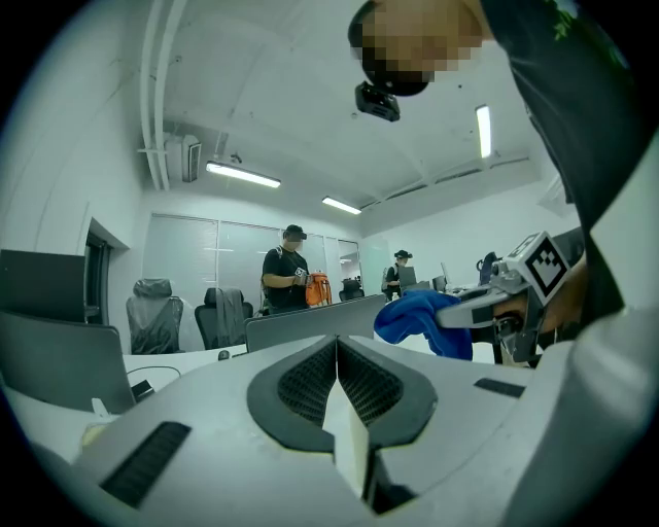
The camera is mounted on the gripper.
Question: Tell me how far into the scene pixel column 373, row 240 sits, measured from the camera. [metres]
Answer: It's about 4.44 metres away.

Question: Distance of pixel column 277, row 245 from the lens in metres?
Answer: Estimated at 2.82 metres.

Question: Tell me the distance from the camera to pixel column 460, row 188. [metres]
Answer: It's 2.82 metres away.

Question: Which would the camera see as farther away: pixel column 369, row 260 or pixel column 222, row 183?
Answer: pixel column 369, row 260

Question: For the log: distance between pixel column 452, row 218 and pixel column 277, row 245 in metres?
Answer: Straight line: 3.83 metres.

